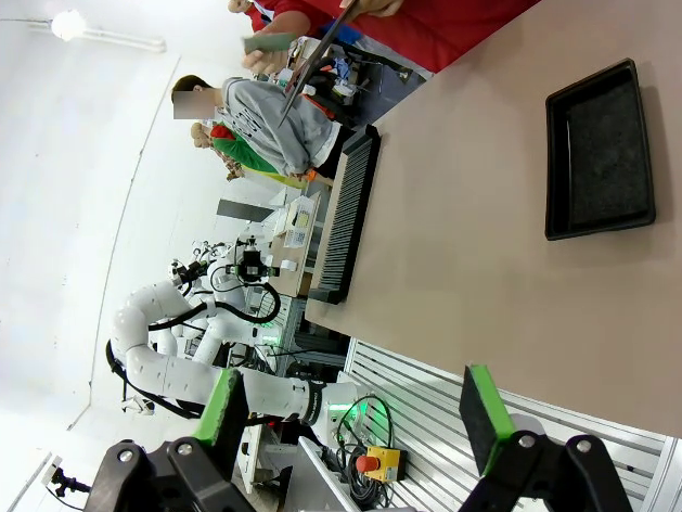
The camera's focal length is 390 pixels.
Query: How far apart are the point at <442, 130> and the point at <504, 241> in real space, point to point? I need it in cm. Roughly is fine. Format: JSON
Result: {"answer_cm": 31}
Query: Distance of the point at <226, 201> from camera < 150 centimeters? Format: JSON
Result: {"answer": false}
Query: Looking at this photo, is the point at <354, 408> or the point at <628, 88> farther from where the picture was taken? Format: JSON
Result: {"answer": "point at <354, 408>"}
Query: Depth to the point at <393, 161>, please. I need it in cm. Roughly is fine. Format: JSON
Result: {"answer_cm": 90}
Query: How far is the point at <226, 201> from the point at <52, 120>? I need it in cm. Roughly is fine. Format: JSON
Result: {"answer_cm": 398}
